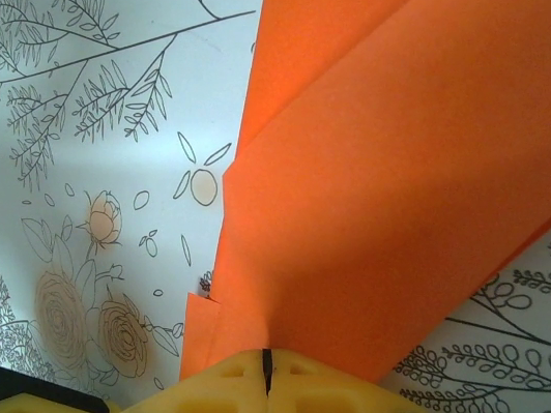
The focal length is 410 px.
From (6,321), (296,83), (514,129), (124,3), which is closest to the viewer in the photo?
(514,129)

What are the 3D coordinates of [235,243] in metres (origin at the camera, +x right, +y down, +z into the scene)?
(-0.009, 0.009, 0.093)

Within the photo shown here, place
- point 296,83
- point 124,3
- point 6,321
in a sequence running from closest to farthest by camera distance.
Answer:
point 296,83 → point 124,3 → point 6,321

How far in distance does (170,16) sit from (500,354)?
0.103m

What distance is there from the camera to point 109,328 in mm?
134

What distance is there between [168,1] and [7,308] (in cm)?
16.1

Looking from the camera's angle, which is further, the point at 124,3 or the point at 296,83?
the point at 124,3

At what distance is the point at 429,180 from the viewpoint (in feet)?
0.222

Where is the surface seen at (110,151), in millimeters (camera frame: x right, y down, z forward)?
(-51, -17, 122)

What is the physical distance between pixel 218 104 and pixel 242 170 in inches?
0.74

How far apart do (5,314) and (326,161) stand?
184mm

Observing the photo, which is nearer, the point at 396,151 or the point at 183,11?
the point at 396,151

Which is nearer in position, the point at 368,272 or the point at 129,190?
the point at 368,272

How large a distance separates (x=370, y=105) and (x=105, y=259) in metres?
0.100

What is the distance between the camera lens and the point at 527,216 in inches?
2.47

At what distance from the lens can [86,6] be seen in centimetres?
12.1

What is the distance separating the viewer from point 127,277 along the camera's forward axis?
0.409 feet

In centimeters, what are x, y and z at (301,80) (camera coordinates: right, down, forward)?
(0.5, -2.5, 8.1)

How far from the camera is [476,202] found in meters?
0.065

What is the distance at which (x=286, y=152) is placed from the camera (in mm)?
82

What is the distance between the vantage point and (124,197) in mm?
121

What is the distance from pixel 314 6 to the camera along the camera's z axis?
0.077 meters
